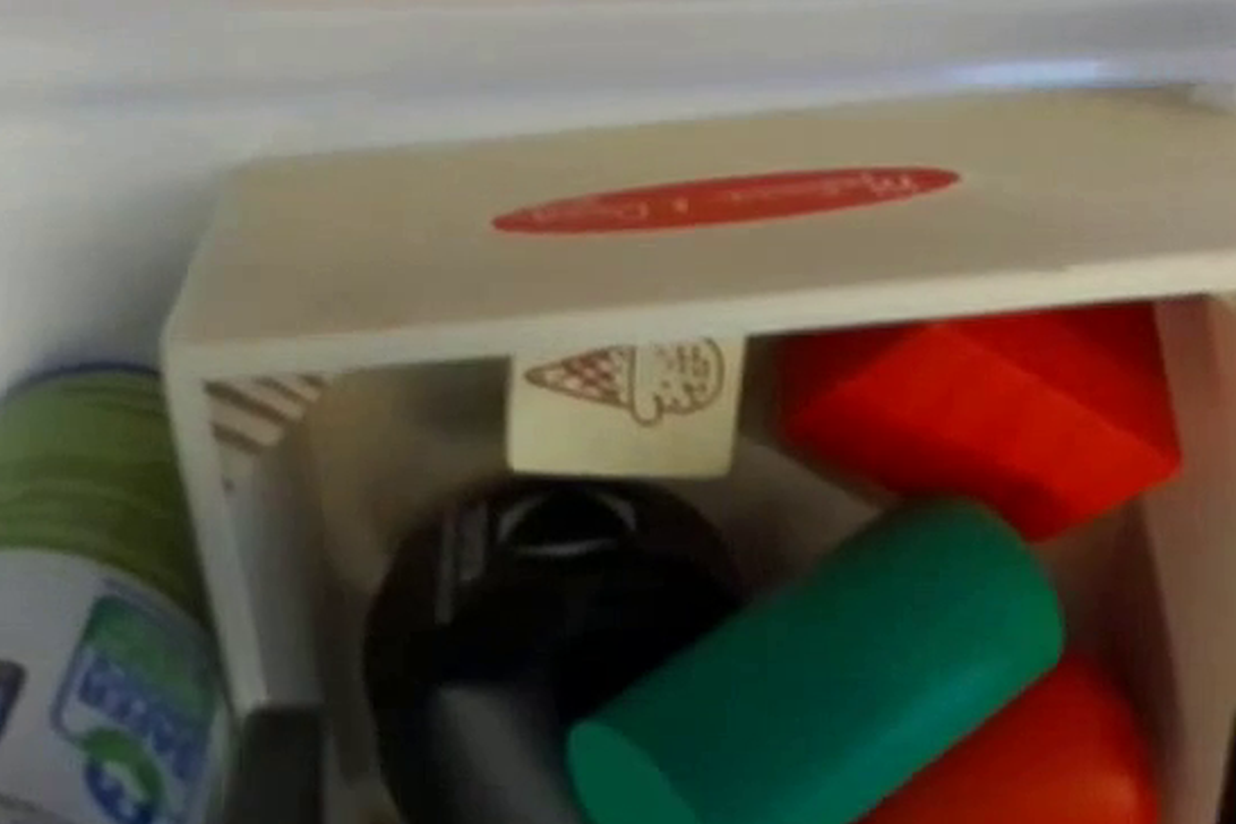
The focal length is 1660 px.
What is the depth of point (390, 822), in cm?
24.1
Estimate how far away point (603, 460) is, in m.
0.21
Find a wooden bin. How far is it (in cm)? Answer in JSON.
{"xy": [415, 263], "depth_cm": 18.7}
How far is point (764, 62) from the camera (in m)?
0.21
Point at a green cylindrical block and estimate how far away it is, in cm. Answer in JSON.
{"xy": [777, 727], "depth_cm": 19.5}
